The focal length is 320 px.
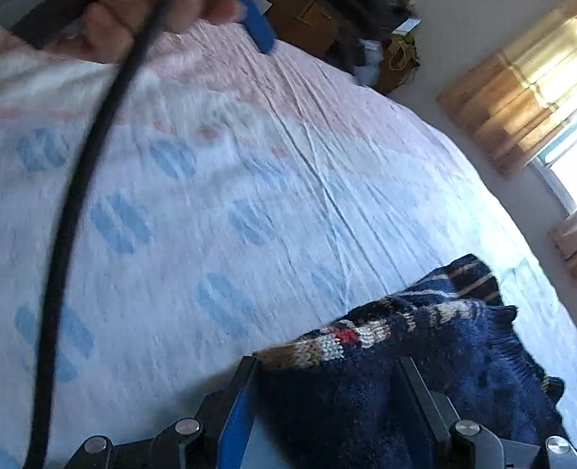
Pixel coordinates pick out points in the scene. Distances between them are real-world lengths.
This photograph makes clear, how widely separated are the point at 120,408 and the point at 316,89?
425mm

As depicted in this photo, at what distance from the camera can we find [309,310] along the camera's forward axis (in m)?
0.156

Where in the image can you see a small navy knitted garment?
(478,366)

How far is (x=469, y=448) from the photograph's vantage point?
0.176ft

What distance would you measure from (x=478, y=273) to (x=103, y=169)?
0.294m

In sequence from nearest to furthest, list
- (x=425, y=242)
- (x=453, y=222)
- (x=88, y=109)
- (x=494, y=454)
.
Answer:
(x=494, y=454), (x=88, y=109), (x=425, y=242), (x=453, y=222)

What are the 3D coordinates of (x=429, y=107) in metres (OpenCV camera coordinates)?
(0.978, -0.948, 2.071)

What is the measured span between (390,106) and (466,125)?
1.520 m

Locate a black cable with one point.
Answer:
(74, 214)

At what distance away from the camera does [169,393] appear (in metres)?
0.091

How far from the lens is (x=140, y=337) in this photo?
9.8 centimetres

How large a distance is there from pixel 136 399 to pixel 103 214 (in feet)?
0.242

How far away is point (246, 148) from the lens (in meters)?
0.220

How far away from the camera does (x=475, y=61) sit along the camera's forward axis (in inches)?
70.84

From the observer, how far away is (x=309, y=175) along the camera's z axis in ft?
0.829

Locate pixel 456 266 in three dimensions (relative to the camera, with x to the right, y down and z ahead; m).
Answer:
(0.148, 0.025, 0.260)

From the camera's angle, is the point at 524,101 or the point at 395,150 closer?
the point at 395,150

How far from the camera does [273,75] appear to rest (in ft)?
1.155

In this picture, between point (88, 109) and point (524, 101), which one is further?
point (524, 101)
